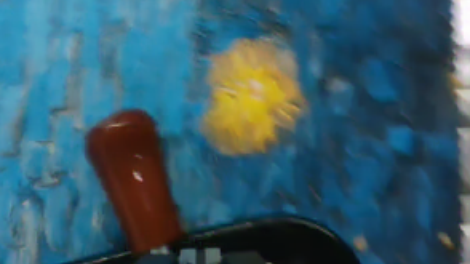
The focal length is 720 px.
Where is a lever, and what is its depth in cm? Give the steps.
Position in the image: (123, 143)
Opposite edges: (106, 191), (165, 170)
Size in the image = √((165 - 106)² + (191 - 170)²) = 63 px
Actual size ≈ 3.3 cm
Distance from the camera = focal length × actual size / size in the image = 720 × 3.3 / 63 = 37.7 cm
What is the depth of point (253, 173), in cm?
42.3
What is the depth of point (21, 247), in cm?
42.1
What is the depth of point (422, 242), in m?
0.42
